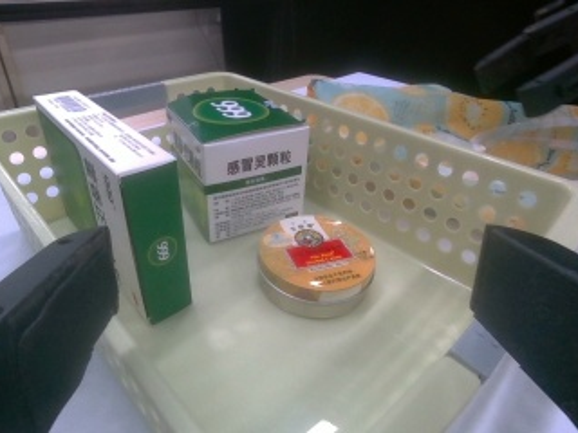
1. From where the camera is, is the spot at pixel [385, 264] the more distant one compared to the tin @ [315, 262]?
yes
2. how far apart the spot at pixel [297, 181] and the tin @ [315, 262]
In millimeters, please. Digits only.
74
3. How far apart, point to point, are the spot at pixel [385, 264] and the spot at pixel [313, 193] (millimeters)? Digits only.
86
